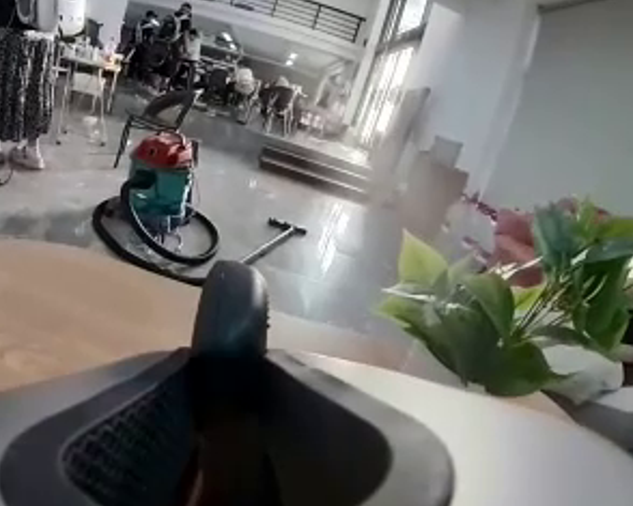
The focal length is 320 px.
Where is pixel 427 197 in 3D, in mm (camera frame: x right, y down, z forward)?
(1095, -518, 3217)

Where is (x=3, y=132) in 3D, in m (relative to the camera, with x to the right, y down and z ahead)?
(-1.597, -0.574, 1.106)

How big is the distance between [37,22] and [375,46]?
448.9 centimetres

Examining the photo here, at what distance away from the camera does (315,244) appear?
81.13 inches

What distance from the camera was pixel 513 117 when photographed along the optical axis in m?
2.962

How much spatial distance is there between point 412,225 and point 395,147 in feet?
4.941

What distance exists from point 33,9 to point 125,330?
5.525 feet

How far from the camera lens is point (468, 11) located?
11.005 ft

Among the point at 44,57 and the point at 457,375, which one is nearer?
the point at 457,375

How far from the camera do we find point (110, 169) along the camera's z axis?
5.960 feet

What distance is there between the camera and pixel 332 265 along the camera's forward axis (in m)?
1.877

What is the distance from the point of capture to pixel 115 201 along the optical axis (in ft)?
4.595

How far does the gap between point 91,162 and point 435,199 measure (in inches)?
119.33

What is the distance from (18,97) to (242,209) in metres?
1.507

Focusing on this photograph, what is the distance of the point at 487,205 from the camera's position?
10.448ft

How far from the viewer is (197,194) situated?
6.647ft

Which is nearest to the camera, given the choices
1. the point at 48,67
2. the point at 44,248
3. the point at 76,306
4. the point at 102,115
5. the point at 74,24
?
the point at 76,306

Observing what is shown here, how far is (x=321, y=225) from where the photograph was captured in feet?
7.964

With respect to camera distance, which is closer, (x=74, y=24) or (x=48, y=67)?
(x=74, y=24)

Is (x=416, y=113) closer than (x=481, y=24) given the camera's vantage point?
No

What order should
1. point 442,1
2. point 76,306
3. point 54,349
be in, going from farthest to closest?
point 442,1 > point 76,306 > point 54,349

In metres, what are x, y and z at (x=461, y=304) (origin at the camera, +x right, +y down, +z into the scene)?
(0.138, 0.051, 0.318)

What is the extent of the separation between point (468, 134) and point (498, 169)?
20.42 inches
